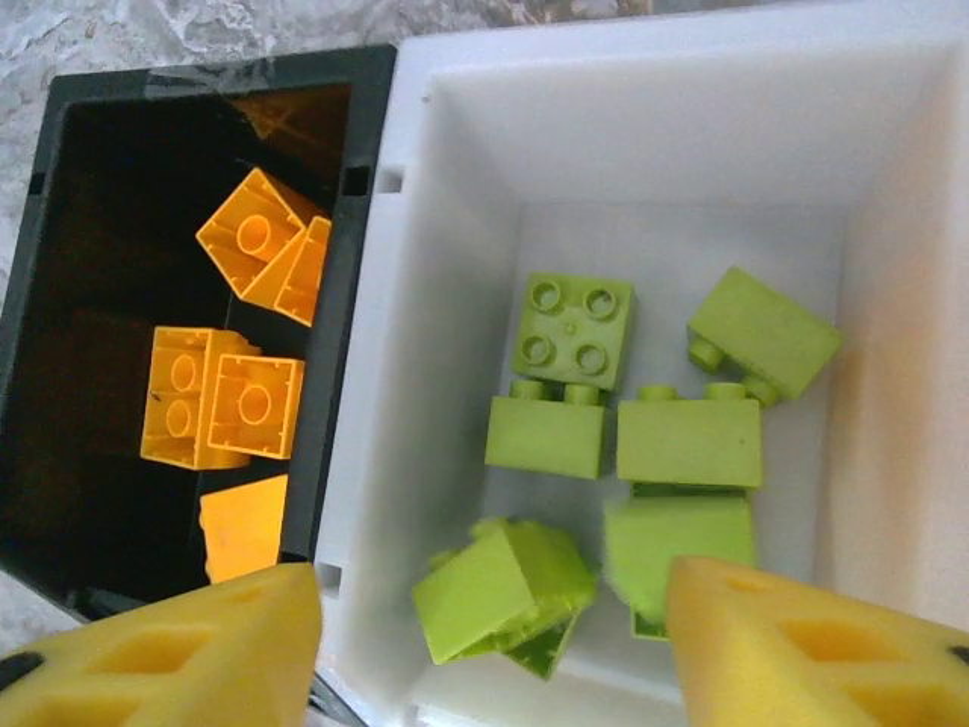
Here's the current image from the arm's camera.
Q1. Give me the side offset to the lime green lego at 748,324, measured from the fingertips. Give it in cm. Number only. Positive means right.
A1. 6.4

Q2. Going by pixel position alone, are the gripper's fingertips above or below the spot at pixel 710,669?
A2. above

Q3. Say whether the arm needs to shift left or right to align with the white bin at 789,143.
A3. right

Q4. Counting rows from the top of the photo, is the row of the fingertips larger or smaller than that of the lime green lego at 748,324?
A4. larger

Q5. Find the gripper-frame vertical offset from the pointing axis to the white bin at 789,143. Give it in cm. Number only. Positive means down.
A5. -6.0

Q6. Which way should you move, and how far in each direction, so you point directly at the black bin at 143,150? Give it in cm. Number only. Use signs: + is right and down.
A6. [-11.2, -5.4]

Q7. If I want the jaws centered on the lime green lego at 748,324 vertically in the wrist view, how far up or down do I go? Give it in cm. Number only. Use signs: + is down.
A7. -1.9

